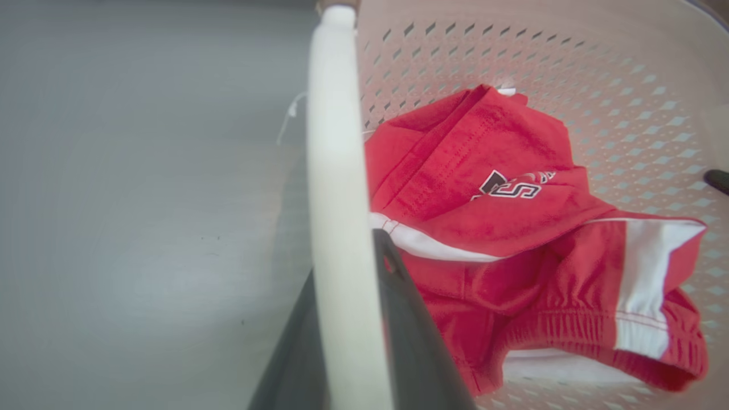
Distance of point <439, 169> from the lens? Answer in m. Roughly 0.179 m
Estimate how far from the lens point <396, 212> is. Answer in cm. Roughly 18.2 cm
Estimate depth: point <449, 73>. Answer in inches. Roughly 7.3 in
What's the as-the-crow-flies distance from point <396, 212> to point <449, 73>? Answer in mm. Roughly 101 mm
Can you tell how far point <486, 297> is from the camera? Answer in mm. Roughly 166 mm
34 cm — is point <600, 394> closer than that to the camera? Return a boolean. True
